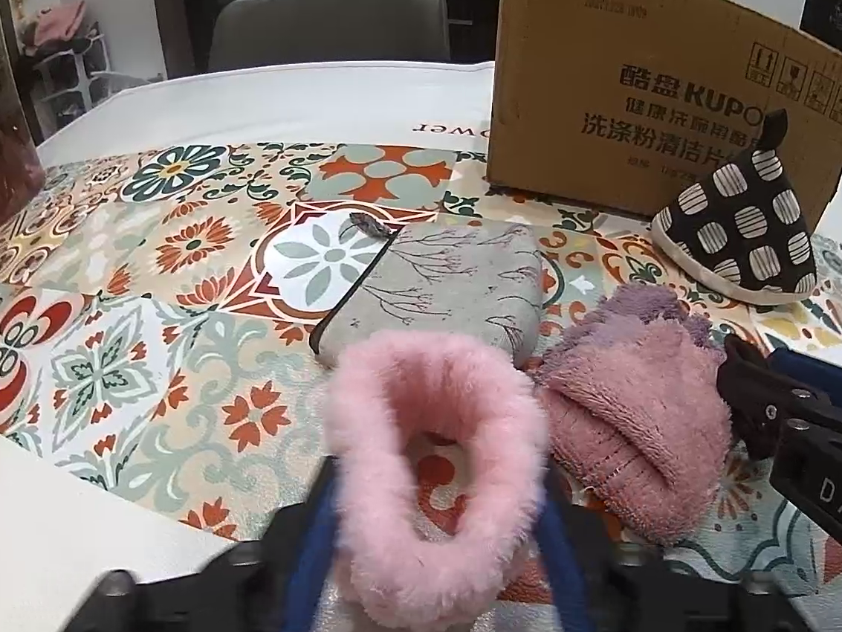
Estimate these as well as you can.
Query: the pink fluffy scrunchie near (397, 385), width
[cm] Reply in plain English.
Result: The true width of the pink fluffy scrunchie near (397, 385) is 4.7 cm.
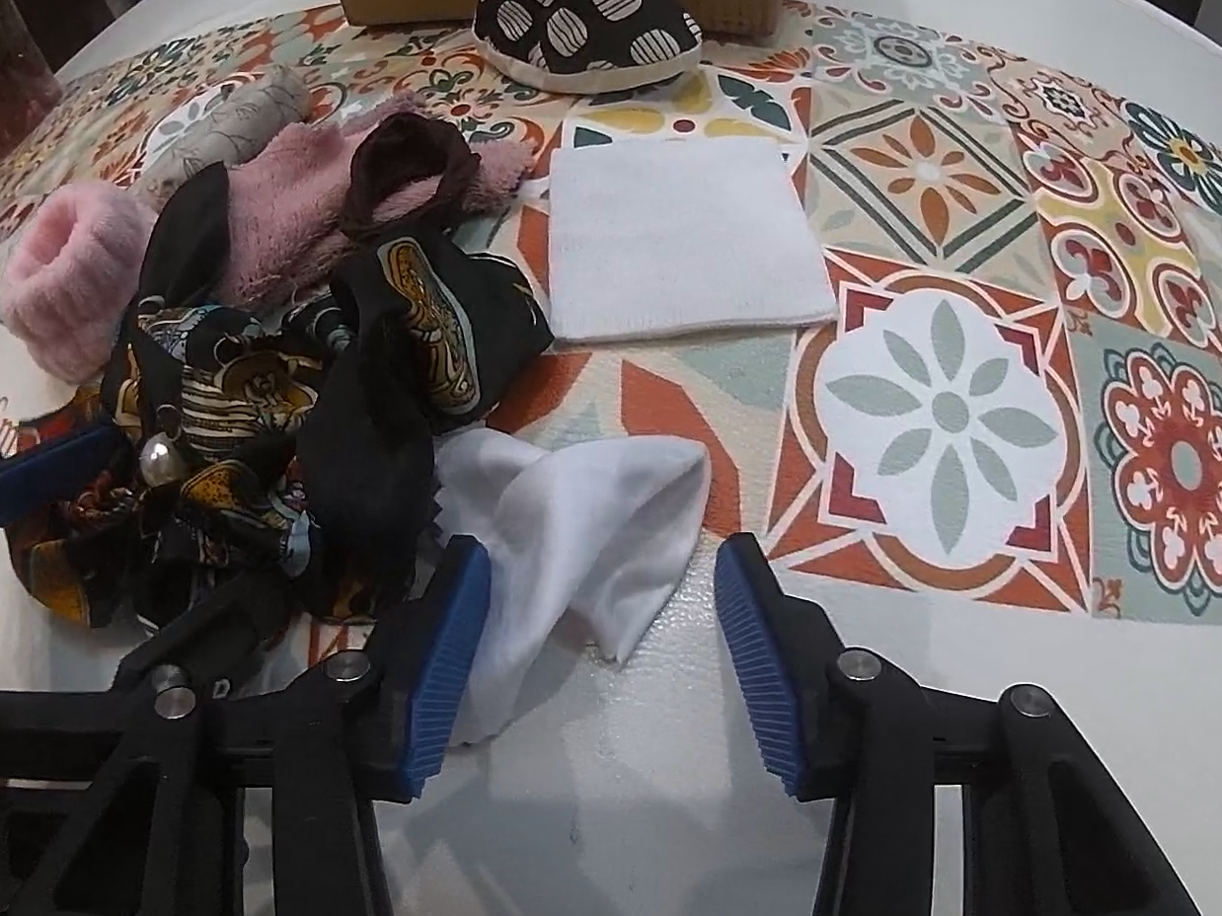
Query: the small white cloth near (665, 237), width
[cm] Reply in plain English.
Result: The true width of the small white cloth near (665, 237) is 7.7 cm.
